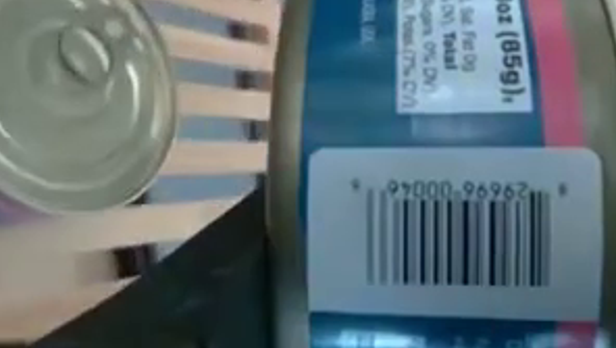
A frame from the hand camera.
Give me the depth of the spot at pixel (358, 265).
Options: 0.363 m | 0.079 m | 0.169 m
0.079 m
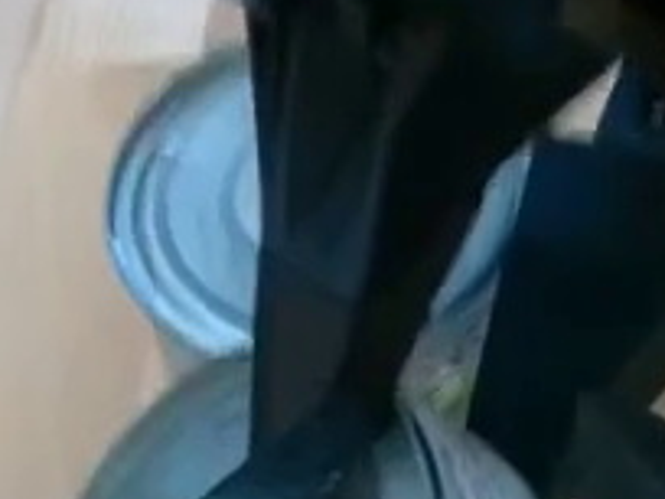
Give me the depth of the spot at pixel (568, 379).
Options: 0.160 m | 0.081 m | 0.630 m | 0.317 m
0.160 m
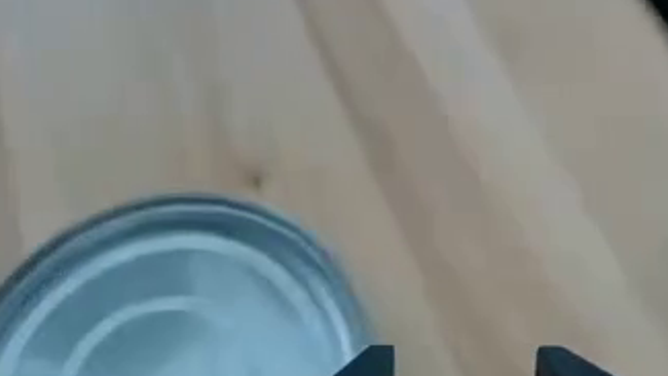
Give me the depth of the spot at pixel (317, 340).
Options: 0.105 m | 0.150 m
0.150 m
